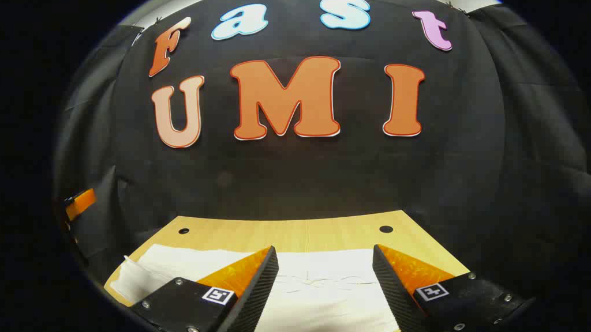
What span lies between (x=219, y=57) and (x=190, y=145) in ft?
1.241

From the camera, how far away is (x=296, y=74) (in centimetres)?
51.7

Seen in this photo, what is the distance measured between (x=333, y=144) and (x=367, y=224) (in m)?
0.400

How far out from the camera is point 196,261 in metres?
0.463

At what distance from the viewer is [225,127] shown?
60.0 cm

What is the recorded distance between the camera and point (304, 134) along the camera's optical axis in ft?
1.955

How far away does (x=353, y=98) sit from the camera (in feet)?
1.798

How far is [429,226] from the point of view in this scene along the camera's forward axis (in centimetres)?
69.7

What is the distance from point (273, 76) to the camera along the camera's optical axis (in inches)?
20.54

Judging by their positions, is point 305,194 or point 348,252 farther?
point 305,194

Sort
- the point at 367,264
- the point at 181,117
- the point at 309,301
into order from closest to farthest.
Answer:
the point at 309,301, the point at 367,264, the point at 181,117

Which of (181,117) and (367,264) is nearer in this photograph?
(367,264)

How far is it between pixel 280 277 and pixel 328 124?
536 millimetres

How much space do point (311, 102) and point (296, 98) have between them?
0.047m

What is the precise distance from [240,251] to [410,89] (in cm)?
88.7

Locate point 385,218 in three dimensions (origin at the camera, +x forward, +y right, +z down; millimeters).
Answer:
(708, 388, 265)

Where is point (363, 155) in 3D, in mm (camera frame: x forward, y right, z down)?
(632, 246, -42)

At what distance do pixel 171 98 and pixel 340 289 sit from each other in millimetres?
889

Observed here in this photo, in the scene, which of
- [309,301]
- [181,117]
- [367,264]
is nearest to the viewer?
[309,301]

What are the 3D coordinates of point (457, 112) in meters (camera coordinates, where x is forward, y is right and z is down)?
(0.539, 0.697, -0.281)

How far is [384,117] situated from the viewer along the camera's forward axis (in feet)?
1.878

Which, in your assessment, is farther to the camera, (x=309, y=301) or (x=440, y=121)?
(x=440, y=121)

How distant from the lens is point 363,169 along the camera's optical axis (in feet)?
2.144
